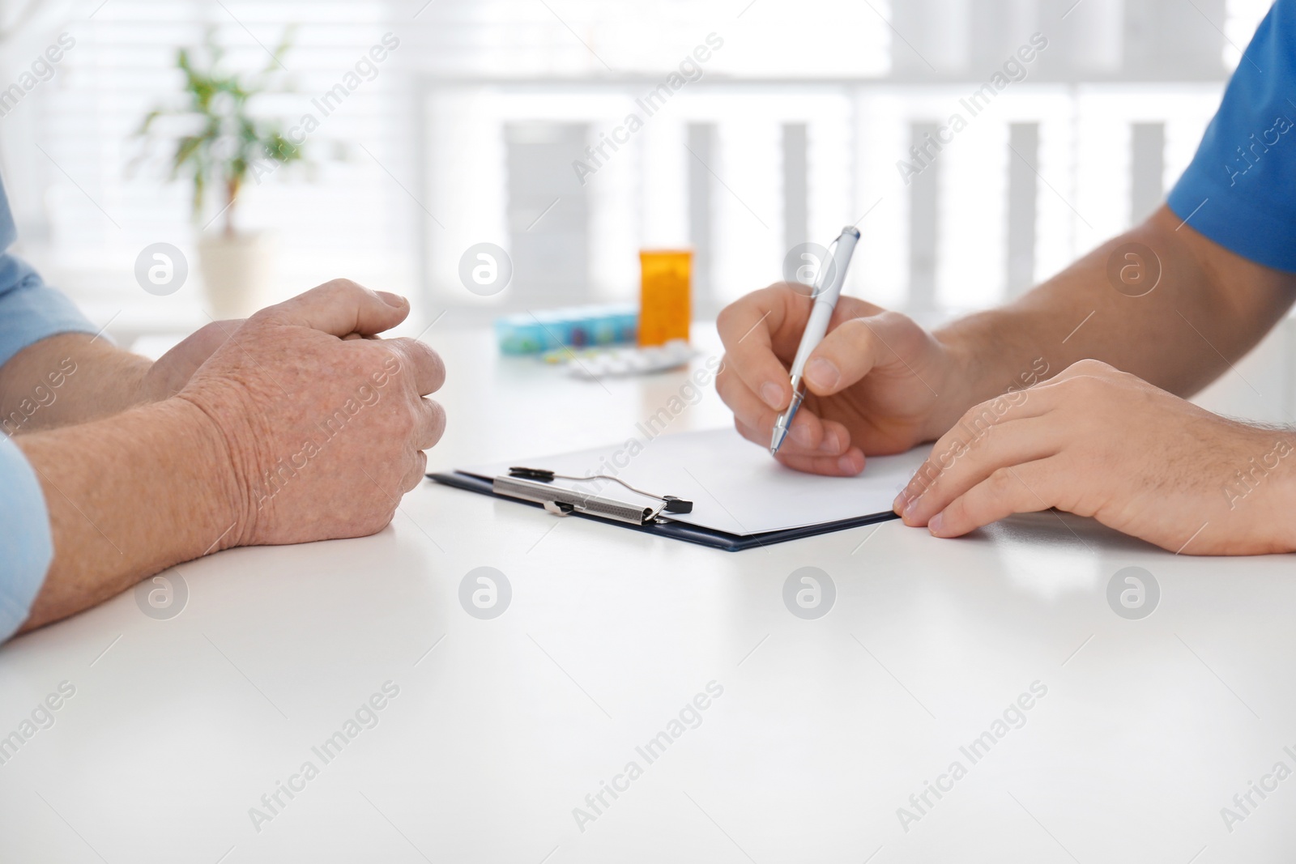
What's the camera depth reading for the white flower pot?
A: 395.8 cm B: 231.6 cm C: 676.4 cm D: 1156.1 cm
=> B
Answer this for the image: the potted plant closer to the camera than the silver pen?
A: Yes B: No
=> B
Depth comparison between the clipboard at [703, 483] and the point at [57, 691]: which is farther?
A: the point at [57, 691] B: the clipboard at [703, 483]
=> B
Out of the metal clipboard clip and the point at [280, 735], which one is the farther away?
A: the metal clipboard clip B: the point at [280, 735]
=> A
What's the distance to the point at [1081, 317] from the camera position?
A: 199.0 cm B: 112.2 cm C: 63.2 cm
=> B
distance camera the point at [1193, 346]
A: 113.7 cm B: 60.4 cm C: 214.2 cm
=> A
